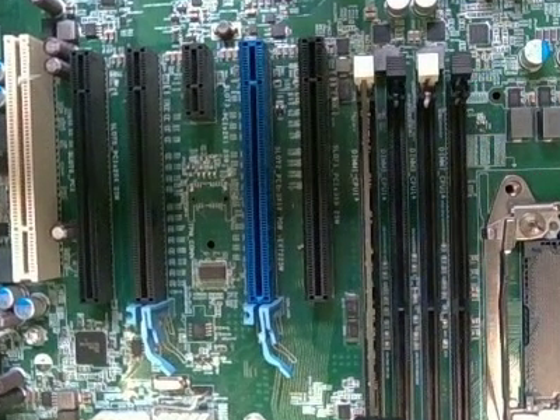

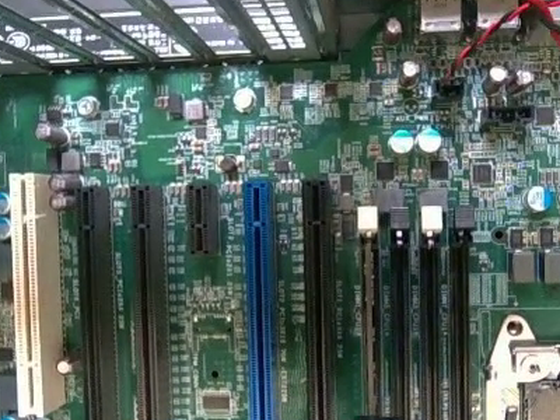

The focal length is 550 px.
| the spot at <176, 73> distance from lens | 0.207 m |
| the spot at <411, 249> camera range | 0.190 m |
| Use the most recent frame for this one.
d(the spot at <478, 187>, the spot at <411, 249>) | 0.032 m |
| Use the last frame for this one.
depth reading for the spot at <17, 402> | 0.212 m |
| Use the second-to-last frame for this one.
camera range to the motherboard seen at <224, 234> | 0.204 m |
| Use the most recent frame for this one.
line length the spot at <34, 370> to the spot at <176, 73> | 0.117 m |
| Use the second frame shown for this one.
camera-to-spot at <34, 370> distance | 0.200 m |
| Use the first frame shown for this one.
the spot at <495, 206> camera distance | 0.184 m |
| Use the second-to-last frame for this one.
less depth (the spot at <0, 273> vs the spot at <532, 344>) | the spot at <532, 344> |
